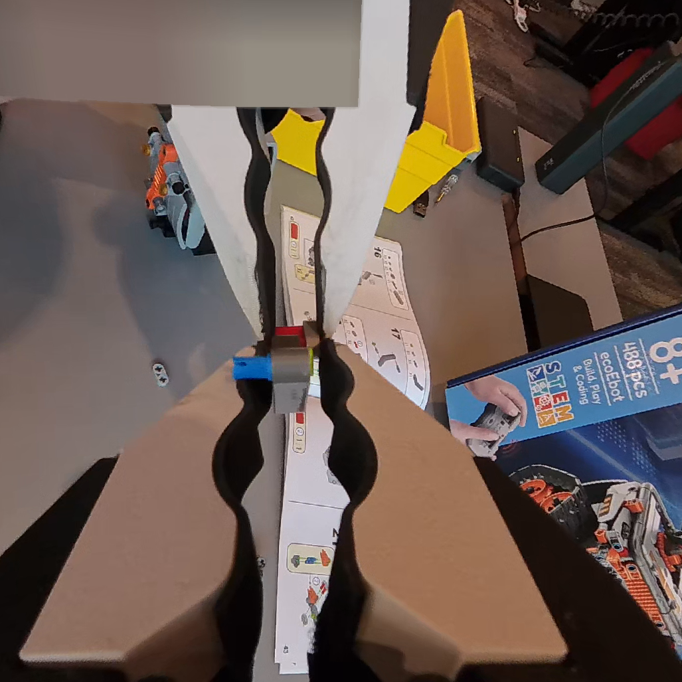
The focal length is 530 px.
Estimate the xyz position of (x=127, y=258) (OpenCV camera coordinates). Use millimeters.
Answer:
(-154, -56, 376)

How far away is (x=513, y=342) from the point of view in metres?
0.558

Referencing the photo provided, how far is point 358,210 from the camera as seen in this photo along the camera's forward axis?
147 millimetres

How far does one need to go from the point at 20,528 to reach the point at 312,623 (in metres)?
0.179

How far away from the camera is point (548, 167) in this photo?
738 mm

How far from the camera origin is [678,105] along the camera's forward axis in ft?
9.298

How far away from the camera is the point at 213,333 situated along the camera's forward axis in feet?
1.256

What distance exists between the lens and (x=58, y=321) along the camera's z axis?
32.9 cm

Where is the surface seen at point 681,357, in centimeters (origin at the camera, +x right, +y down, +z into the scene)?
(21.0, 1.4, 35.4)

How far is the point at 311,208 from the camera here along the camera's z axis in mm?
499

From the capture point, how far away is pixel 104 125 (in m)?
0.423

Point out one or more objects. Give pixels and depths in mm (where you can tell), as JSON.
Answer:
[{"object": "grey beam", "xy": [290, 380], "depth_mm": 114}, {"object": "open instruction booklet", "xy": [382, 311], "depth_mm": 467}, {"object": "red pin", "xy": [288, 331]}, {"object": "grey table", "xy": [9, 449], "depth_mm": 278}, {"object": "yellow bin", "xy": [437, 146], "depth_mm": 483}, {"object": "blue pin", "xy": [249, 371], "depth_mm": 118}]
